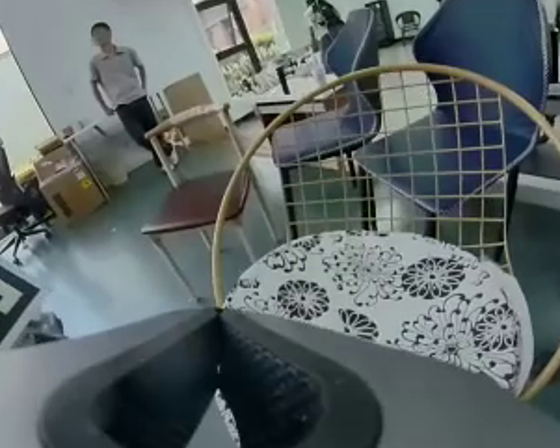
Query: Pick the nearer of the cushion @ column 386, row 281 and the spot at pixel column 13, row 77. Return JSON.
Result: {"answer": "cushion @ column 386, row 281"}
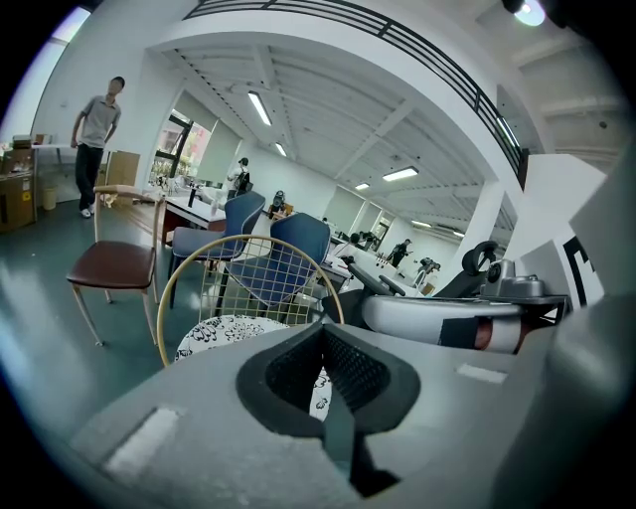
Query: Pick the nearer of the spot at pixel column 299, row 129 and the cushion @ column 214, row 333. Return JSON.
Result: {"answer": "cushion @ column 214, row 333"}
